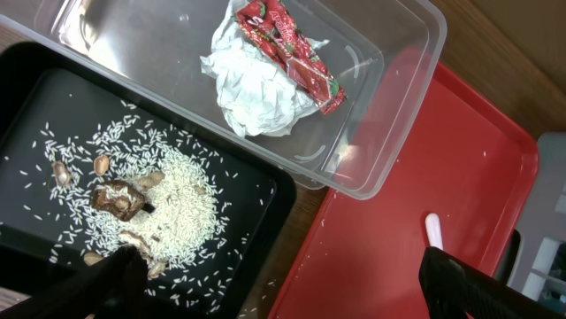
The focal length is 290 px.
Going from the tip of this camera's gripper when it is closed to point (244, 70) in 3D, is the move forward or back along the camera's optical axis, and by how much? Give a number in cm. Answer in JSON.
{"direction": "forward", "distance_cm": 17.7}

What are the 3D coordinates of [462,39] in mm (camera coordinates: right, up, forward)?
(249, 168, 394)

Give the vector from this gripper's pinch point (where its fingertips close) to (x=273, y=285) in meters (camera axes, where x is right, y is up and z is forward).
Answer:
(-0.011, -0.112, 0.238)

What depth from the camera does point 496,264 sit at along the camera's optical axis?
41.4 centimetres

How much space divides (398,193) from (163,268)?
293mm

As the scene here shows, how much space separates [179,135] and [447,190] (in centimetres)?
35.6

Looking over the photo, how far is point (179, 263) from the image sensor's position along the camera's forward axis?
0.977 ft

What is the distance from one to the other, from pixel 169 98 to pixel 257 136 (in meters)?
0.097

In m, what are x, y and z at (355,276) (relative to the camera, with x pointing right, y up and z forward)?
(0.091, -0.146, 0.362)

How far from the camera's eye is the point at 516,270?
39.7 centimetres

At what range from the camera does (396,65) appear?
308 millimetres

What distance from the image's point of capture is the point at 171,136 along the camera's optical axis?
0.289 metres

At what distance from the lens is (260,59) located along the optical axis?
27.8cm

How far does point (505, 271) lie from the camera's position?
41.1 centimetres

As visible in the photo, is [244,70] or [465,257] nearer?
[244,70]

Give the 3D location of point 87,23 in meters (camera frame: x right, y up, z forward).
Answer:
(-0.182, 0.126, 0.262)

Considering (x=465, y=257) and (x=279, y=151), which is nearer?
(x=279, y=151)

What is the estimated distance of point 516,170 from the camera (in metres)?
0.433

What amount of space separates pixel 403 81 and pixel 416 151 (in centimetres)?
13.3

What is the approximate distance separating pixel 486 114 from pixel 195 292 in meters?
0.447

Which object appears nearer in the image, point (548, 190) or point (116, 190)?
point (116, 190)

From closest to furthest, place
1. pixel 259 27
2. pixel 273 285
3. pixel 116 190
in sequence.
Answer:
pixel 116 190
pixel 259 27
pixel 273 285

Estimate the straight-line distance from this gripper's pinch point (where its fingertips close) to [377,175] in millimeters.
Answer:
174

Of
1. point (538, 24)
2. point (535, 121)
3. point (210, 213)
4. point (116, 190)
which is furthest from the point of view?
point (535, 121)

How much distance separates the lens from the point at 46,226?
0.262m

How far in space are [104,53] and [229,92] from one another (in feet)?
0.404

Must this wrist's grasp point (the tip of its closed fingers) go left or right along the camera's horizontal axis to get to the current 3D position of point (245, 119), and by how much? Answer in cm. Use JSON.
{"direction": "left", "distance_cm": 3.6}
